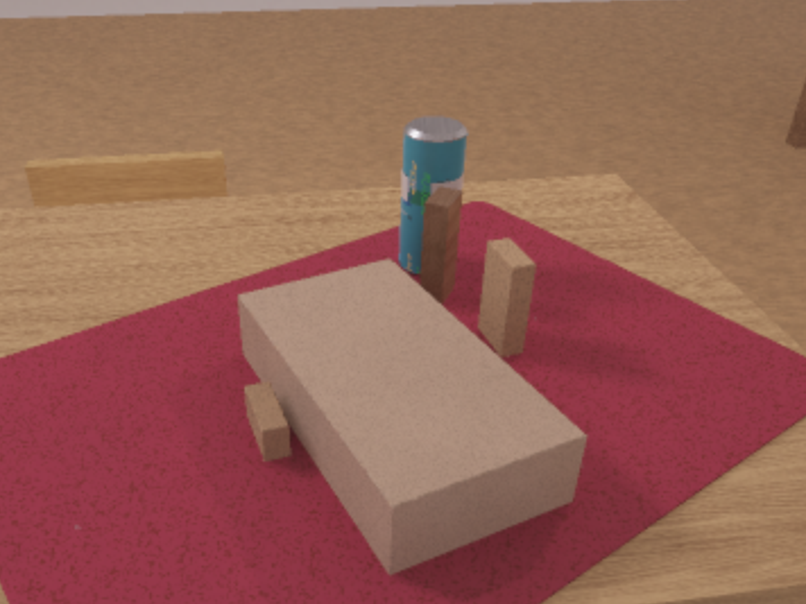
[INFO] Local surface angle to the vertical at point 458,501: 0 degrees
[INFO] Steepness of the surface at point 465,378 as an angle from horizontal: 0 degrees
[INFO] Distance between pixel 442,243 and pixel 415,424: 8.9 inches
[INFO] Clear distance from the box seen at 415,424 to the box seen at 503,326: 2.0 inches
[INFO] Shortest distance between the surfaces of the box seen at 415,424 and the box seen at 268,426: 0.2 inches
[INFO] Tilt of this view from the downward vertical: 59 degrees
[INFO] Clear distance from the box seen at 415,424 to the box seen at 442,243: 1.4 inches
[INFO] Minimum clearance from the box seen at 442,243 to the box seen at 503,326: 1.7 inches
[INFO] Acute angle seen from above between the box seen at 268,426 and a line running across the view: 68 degrees
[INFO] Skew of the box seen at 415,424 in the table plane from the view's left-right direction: 61 degrees
